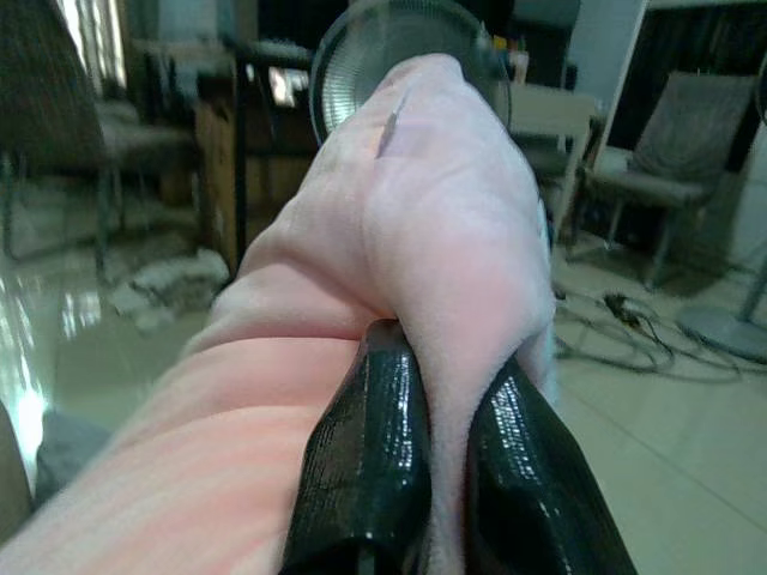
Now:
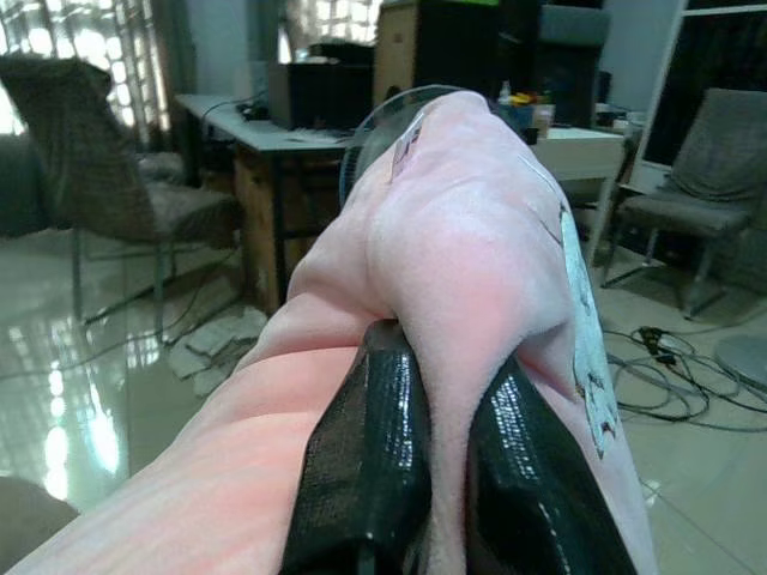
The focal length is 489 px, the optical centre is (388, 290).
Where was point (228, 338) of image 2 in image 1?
[178, 276]
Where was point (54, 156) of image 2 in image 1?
out of view
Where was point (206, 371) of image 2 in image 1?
[152, 309]
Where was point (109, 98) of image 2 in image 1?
out of view
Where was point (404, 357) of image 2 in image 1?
on the gripper
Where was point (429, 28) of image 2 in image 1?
out of view
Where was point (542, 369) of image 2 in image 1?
on the gripper
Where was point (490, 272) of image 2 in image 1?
moved
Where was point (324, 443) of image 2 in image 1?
on the gripper
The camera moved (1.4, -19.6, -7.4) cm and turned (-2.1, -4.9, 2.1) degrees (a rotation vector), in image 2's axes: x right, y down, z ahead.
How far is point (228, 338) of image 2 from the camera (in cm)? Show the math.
Same point in image 1: (178, 276)
Lens distortion: small
Without the rotation = (178, 276) rotated by (2.1, 4.9, -2.1) degrees = (225, 265)
Parallax in y = 265 - 338 = -73 px
Pixels from centre = 265 - 290 = -25 px
Depth = (focal length * move down - pixels from centre * move ahead) / parallax = (489 * (-19.6) - (-25) * (-7.4)) / (-73) = (-9584.4 - 185) / (-73) = -9769.4 / (-73) = 133.8 cm
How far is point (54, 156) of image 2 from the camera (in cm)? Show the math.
Same point in image 1: out of view, so can't triangulate
Estimated depth: about 121.1 cm
